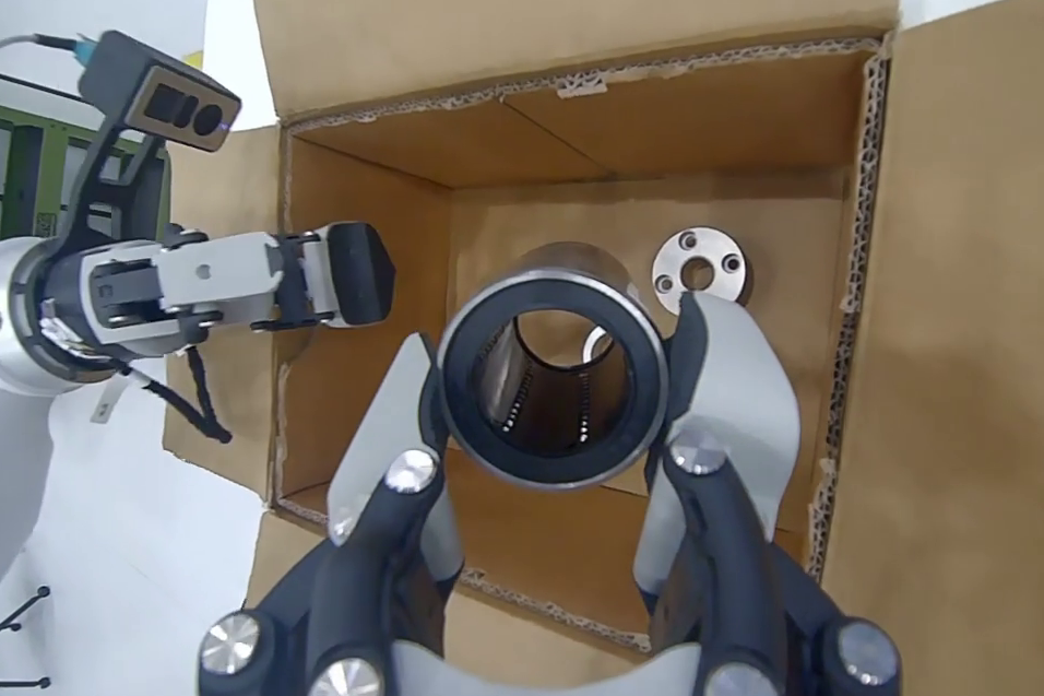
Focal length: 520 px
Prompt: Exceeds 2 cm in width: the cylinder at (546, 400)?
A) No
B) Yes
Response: B

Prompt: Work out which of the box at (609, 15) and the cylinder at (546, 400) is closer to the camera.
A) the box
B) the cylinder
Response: B

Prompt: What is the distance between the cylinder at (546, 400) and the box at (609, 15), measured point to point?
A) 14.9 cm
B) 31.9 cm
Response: A

